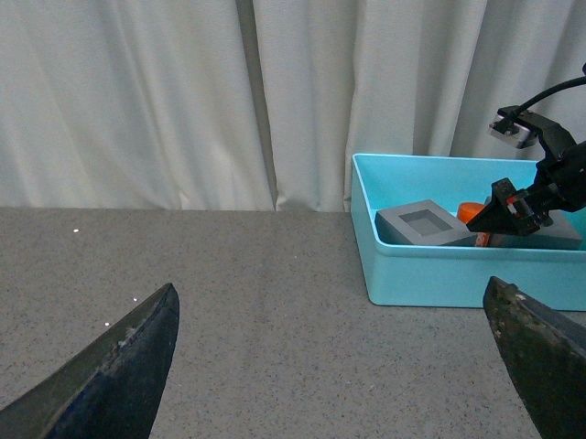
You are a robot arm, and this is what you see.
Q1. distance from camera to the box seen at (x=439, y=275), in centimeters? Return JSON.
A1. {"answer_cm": 41.3}

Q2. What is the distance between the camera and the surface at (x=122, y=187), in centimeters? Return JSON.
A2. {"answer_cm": 59.9}

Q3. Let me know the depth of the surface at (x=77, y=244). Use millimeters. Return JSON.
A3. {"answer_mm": 538}

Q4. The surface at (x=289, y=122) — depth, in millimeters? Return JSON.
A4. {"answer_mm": 521}

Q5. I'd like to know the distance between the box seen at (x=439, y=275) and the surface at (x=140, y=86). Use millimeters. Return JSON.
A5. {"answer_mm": 474}

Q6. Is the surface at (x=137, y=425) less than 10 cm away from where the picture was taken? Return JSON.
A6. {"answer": true}

